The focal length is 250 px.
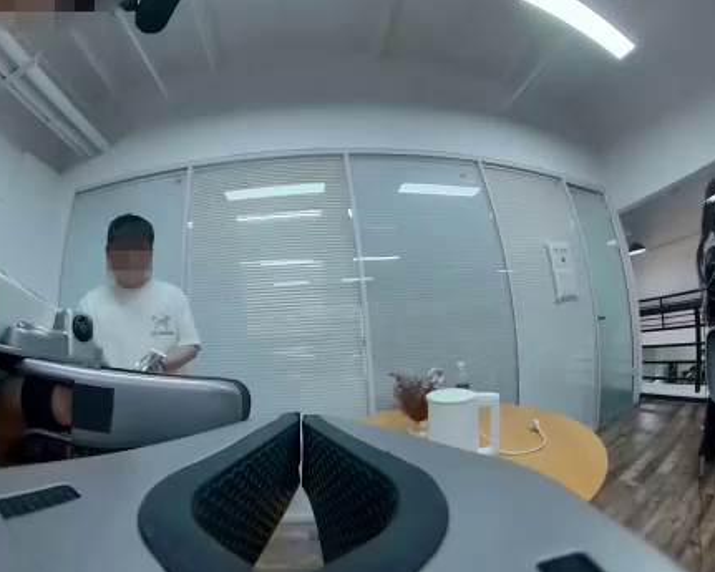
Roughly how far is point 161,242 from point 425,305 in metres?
1.672

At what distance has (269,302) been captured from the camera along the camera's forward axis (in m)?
1.325

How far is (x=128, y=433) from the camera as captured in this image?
2.38 inches

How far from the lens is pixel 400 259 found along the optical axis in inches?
60.73

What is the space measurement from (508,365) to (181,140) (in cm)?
278.7

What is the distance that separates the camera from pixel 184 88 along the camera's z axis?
142.7cm

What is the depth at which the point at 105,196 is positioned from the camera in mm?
1169

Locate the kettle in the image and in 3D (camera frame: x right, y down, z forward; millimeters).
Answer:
[462,418], at (270, 324, 580)

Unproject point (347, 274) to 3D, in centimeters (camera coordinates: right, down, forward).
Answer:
(-5.6, -6.7, 145.1)

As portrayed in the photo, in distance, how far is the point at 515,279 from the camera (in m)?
1.713

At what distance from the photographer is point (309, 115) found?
1.609m

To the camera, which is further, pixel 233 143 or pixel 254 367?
pixel 233 143

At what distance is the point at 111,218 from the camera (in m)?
1.164

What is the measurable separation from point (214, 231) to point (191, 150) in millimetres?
704

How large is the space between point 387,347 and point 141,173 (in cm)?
200.8

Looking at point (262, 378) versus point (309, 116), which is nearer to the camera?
point (262, 378)

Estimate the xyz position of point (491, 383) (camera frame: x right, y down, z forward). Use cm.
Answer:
(90.0, 62.8, 155.0)
